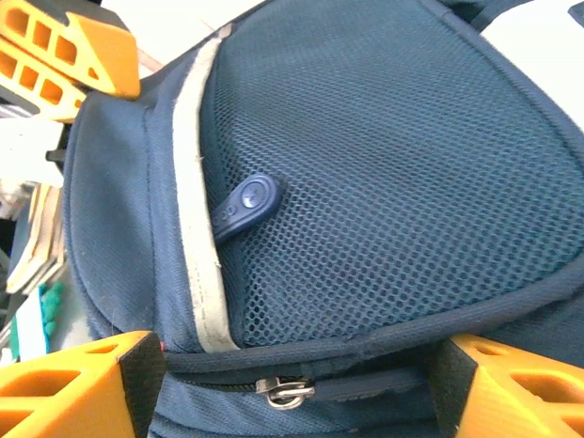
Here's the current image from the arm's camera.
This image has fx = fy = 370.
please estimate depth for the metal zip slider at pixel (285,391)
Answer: 3.6 in
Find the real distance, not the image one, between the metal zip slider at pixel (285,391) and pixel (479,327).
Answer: 1.9 in
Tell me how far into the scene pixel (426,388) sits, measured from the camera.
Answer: 3.8 in
